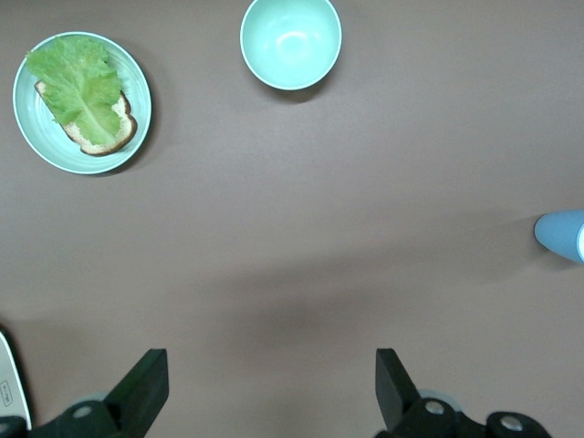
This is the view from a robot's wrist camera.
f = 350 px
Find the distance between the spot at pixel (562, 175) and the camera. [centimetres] approx. 52.8 cm
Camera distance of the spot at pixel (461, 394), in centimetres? approx. 57.5 cm
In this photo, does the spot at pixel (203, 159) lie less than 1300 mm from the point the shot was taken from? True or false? true
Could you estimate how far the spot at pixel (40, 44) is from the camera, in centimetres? approx. 49.0 cm
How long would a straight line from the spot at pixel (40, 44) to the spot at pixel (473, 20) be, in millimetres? approx. 611 mm
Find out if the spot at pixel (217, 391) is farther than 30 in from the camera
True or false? false
